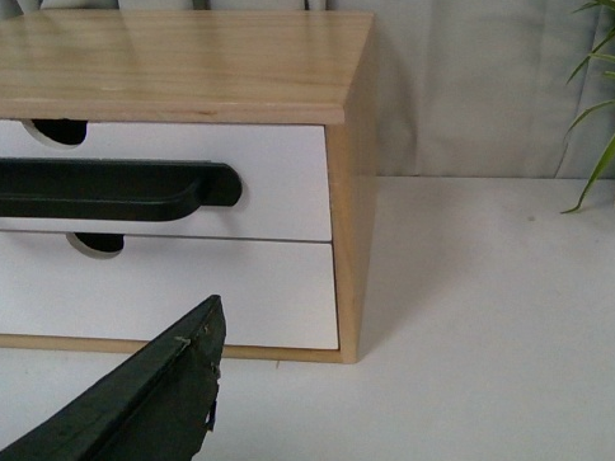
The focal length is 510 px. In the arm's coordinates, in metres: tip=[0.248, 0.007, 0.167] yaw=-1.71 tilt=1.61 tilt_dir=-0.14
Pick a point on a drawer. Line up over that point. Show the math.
Drawer: at (280, 169)
Where the gripper would land: below the image
Offset right in the image ≈ -0.068 m
Offset up in the image ≈ 0.189 m
Image right, in the arm's axes = (cos(yaw), sin(yaw)) = (cos(-1.71), sin(-1.71)) = (-0.139, -0.990)
Image up, in the arm's axes = (-sin(yaw), cos(yaw)) = (0.990, -0.139)
Move = offset right × image right + offset up × image up = -0.068 × (-0.139, -0.990) + 0.189 × (0.990, -0.139) = (0.197, 0.041) m
Target = tip + move = (0.248, 0.007) + (0.197, 0.041) = (0.445, 0.048) m
Length of the move = √(0.197² + 0.041²) = 0.201 m
Lined up already (within 0.02 m)? 0.201 ≥ 0.02, so no
